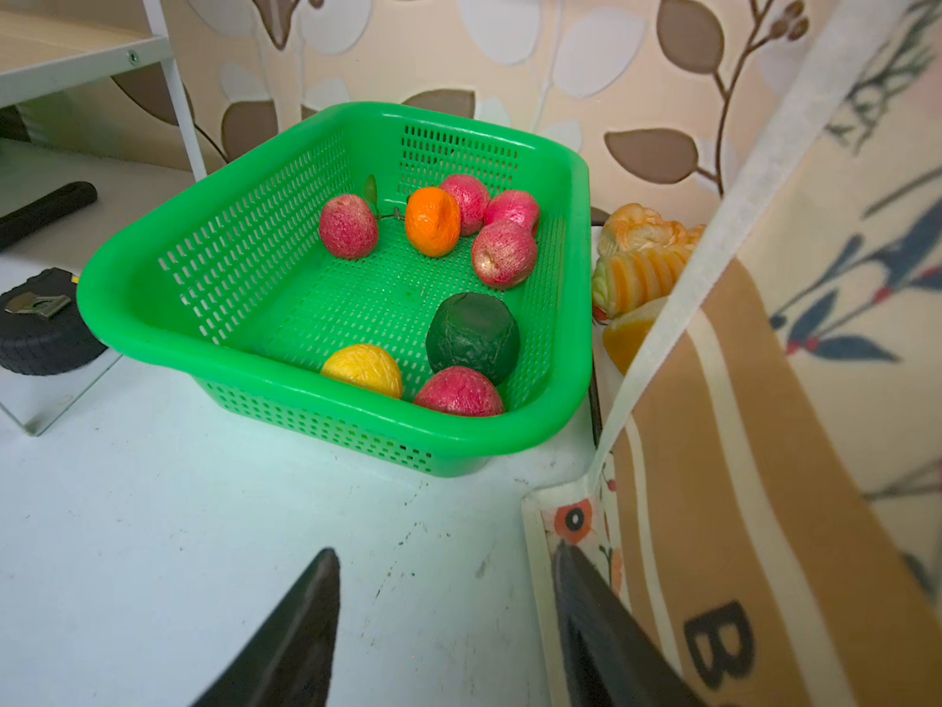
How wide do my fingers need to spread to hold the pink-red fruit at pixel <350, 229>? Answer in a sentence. Edge to edge, the pink-red fruit at pixel <350, 229> spans 0.05 m.
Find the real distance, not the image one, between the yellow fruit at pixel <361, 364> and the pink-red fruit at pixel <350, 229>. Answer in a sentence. Going straight from the yellow fruit at pixel <361, 364> to the pink-red fruit at pixel <350, 229> covers 0.17 m.
